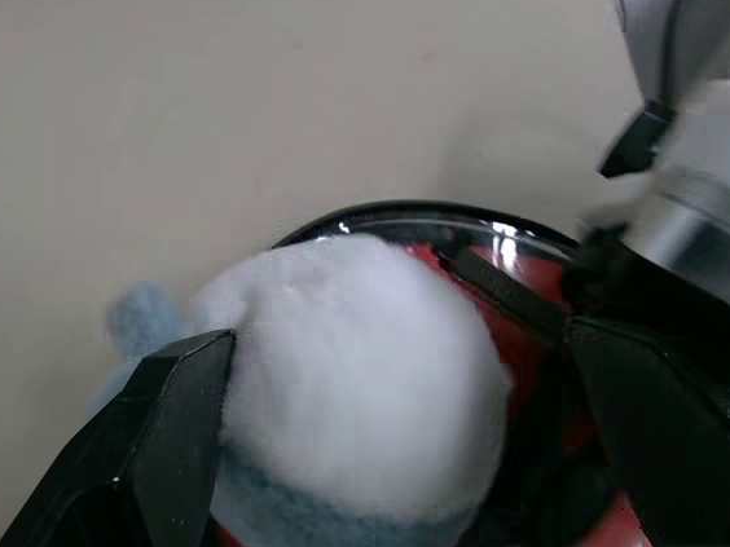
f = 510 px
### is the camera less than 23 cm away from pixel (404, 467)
Yep

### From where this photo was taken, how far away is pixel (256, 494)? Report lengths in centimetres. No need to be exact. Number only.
9

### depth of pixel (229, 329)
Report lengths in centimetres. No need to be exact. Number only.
10

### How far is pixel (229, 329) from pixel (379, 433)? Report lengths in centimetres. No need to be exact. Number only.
3

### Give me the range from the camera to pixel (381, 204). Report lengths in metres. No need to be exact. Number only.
0.19

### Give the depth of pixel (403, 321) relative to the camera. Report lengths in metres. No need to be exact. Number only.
0.11

